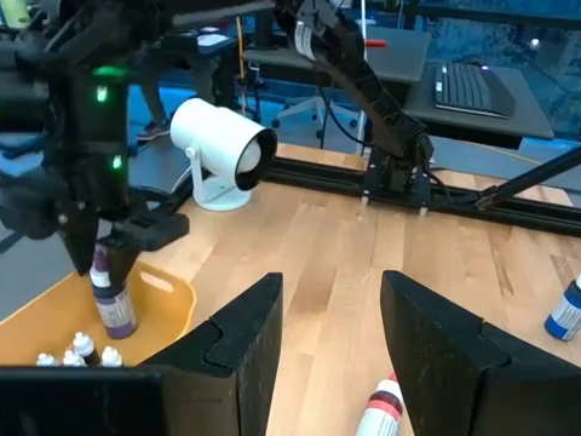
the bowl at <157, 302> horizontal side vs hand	left
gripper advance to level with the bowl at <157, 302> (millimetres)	311
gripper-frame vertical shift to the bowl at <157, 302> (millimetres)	down: 195
